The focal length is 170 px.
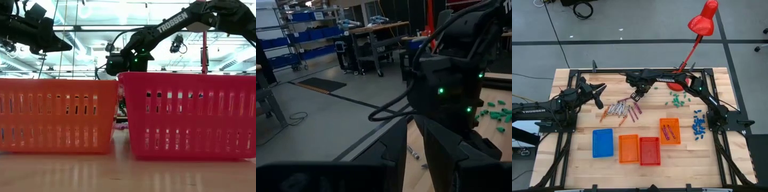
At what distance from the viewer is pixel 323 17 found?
17.756ft

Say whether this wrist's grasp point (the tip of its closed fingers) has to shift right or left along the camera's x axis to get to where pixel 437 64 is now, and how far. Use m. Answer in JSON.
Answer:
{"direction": "right", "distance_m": 0.049}

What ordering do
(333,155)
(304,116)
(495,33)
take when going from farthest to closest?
(304,116) > (333,155) > (495,33)

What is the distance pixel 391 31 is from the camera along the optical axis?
416.3 centimetres

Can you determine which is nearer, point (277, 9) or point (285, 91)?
point (285, 91)

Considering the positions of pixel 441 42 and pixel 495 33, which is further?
pixel 441 42

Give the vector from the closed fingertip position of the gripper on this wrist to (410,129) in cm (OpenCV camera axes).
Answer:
(5.6, 7.7, 39.3)

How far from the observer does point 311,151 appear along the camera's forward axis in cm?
193.0

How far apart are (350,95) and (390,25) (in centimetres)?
184.5

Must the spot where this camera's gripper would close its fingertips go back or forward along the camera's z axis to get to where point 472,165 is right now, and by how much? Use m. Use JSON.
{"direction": "back", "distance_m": 0.059}

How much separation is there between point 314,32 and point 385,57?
7.794 ft

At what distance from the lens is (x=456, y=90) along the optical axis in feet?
0.756

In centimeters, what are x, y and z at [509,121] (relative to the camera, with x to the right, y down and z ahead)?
(34.4, 7.0, 43.9)

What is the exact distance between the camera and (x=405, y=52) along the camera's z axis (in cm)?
326.5

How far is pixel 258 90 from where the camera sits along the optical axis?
2.427 metres

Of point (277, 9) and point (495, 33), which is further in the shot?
point (277, 9)

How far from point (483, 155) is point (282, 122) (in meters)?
2.893

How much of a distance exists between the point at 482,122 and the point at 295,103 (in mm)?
3418

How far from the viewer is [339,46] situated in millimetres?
4633

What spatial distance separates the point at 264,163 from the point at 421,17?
4.241 metres

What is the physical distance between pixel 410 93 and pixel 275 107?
2.706m

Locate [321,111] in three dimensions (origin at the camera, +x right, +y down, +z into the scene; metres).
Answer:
(-0.968, 0.240, 2.830)

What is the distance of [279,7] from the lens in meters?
5.000

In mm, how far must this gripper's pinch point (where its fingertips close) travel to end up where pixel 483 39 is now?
181

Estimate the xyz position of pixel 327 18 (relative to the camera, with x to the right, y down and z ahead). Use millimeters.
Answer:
(-1682, -2346, 5417)

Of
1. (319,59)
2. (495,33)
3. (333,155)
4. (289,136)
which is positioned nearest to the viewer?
(495,33)

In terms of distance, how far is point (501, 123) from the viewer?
1.444 feet
